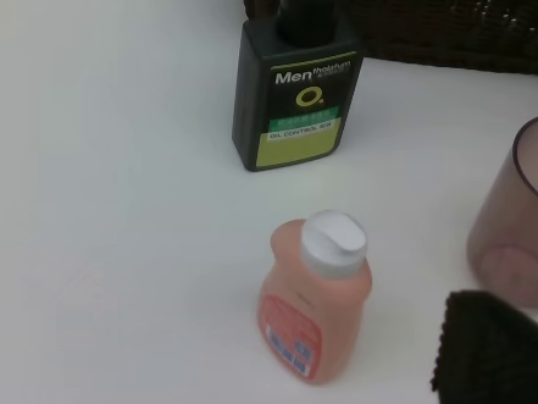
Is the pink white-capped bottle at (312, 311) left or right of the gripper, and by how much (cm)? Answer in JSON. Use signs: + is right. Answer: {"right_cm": 6.8}
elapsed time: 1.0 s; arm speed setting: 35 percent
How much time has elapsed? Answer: The elapsed time is 1.0 s.
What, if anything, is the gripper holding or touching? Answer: Nothing visible
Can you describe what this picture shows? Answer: A black Mentholatum bottle, a small pink bottle with a white cap and a pinkish cup sit on a white surface, with a dark object at the lower right edge.
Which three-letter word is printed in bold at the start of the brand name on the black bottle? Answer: Men
